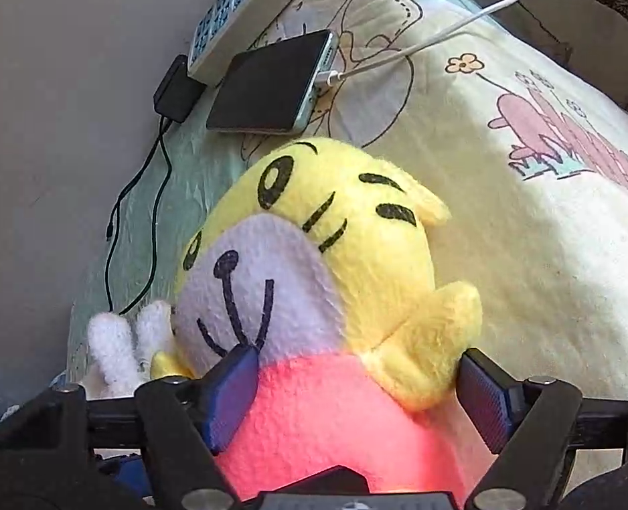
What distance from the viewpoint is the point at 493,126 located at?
0.622ft

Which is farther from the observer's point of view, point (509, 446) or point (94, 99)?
point (94, 99)

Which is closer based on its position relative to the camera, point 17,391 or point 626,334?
point 626,334

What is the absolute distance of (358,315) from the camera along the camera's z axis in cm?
13.3

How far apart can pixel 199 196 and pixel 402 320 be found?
1.108 feet

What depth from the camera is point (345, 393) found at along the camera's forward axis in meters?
0.13

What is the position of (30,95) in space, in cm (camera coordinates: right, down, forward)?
(-37.0, -19.9, 54.4)

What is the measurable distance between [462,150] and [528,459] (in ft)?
0.51

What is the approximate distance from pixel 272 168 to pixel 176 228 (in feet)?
1.04

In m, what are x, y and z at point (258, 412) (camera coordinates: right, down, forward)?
(-0.015, 0.041, 0.126)

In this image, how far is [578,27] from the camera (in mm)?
610

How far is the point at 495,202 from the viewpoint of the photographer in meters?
0.18

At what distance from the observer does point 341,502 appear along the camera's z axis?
58mm

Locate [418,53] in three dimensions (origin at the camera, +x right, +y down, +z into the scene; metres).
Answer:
(0.053, -0.104, 0.238)

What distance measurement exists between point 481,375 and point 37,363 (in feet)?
3.60

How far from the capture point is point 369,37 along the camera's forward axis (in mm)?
281

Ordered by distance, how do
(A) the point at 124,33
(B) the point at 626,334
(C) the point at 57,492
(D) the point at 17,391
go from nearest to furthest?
(C) the point at 57,492 < (B) the point at 626,334 < (A) the point at 124,33 < (D) the point at 17,391

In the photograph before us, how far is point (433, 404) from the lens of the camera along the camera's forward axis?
0.423 feet

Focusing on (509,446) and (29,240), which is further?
(29,240)

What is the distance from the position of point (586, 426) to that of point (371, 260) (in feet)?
0.23

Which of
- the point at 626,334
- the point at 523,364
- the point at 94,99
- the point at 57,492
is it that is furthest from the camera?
the point at 94,99

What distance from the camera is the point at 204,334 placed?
17.4cm

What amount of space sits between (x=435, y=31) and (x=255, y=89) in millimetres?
171
